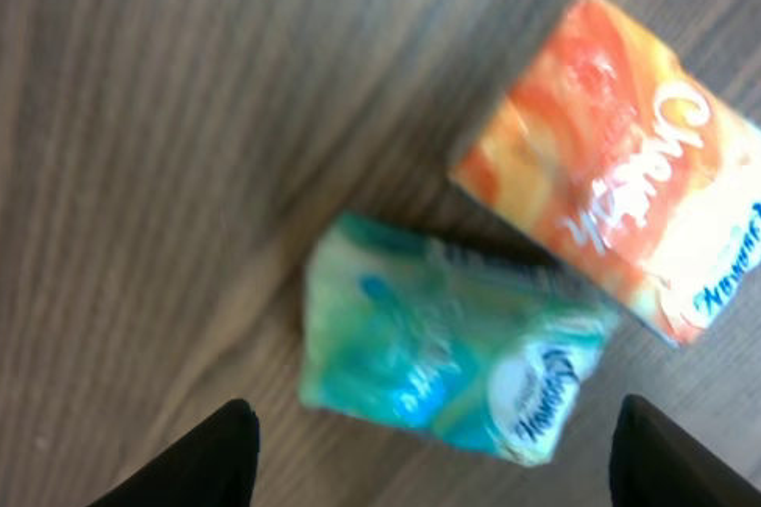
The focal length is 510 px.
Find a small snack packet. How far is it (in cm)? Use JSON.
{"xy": [616, 163], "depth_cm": 11.5}
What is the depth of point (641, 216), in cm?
11.7
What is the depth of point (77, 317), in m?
0.17
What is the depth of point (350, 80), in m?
0.14
